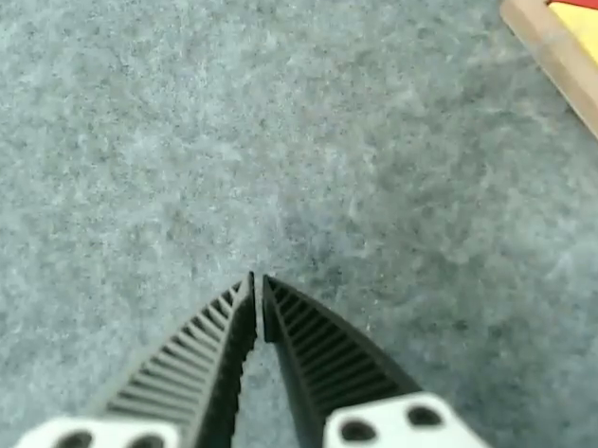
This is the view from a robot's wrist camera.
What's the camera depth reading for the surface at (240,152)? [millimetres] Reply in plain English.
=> In this image, the depth of the surface at (240,152) is roughly 163mm.
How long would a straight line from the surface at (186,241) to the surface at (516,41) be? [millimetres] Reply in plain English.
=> The distance of the surface at (186,241) from the surface at (516,41) is about 144mm.
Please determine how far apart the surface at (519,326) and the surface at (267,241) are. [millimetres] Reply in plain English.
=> The surface at (519,326) and the surface at (267,241) are 89mm apart.
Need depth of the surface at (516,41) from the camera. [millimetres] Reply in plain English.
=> Measured from the camera, the surface at (516,41) is 161mm away.
